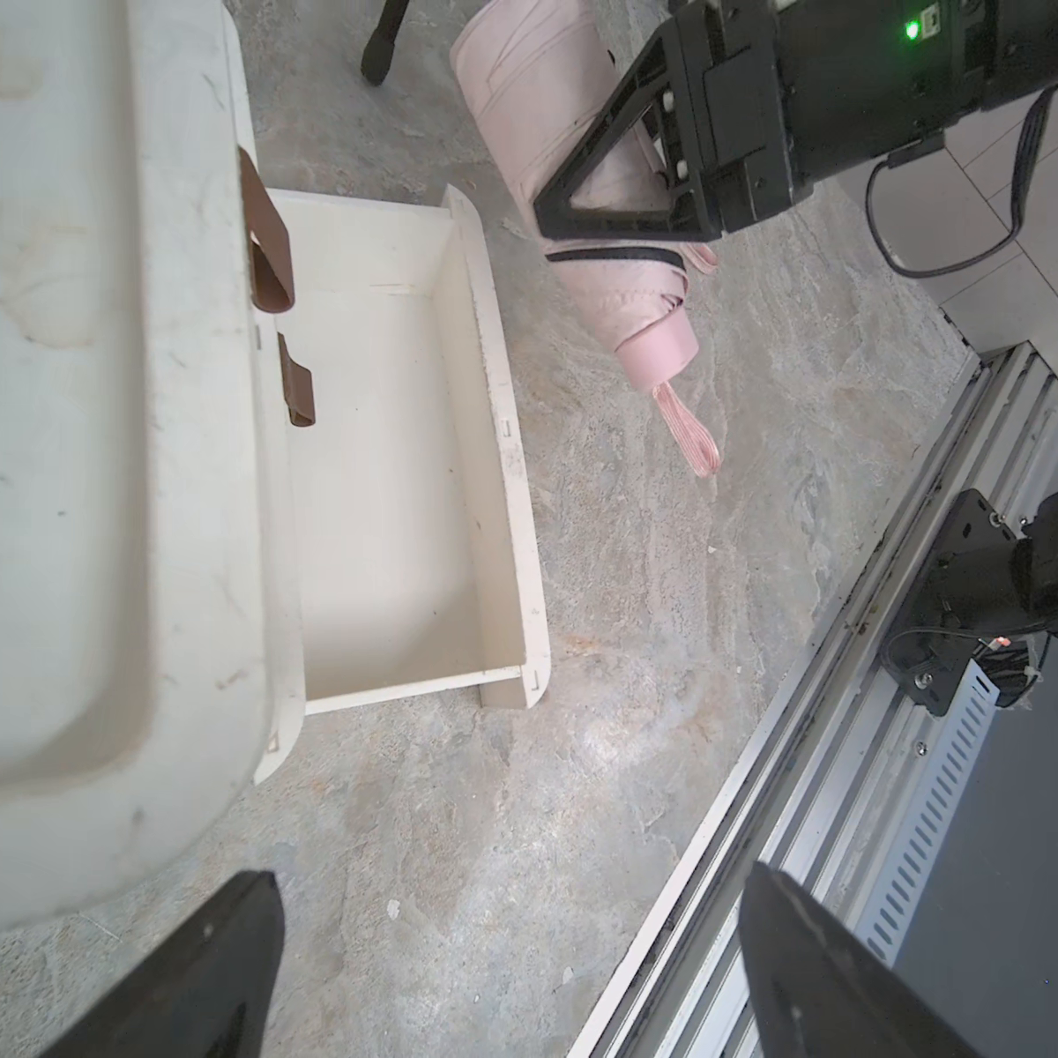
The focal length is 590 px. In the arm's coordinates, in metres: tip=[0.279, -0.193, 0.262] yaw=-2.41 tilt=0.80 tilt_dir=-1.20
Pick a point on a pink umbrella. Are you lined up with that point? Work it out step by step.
Pink umbrella: pixel (530, 56)
Where the gripper would land if lowered vertically: (359, 777)
Offset right in the picture ≈ 0.037 m
Offset up in the picture ≈ 0.282 m
Picture right, in the arm's axes = (cos(yaw), sin(yaw)) = (cos(-2.41), sin(-2.41)) = (-0.744, -0.668)
Picture up, in the arm's axes = (-sin(yaw), cos(yaw)) = (0.668, -0.744)
Move = offset right * picture right + offset up * picture up = 0.037 * (-0.744, -0.668) + 0.282 * (0.668, -0.744) = (0.161, -0.235) m
Target = tip + move = (0.279, -0.193) + (0.161, -0.235) = (0.440, -0.428) m
Length of the move = sqrt(0.161^2 + (-0.235)^2) = 0.285 m
Lined up (within 0.02 m)? 0.285 >= 0.02, so no
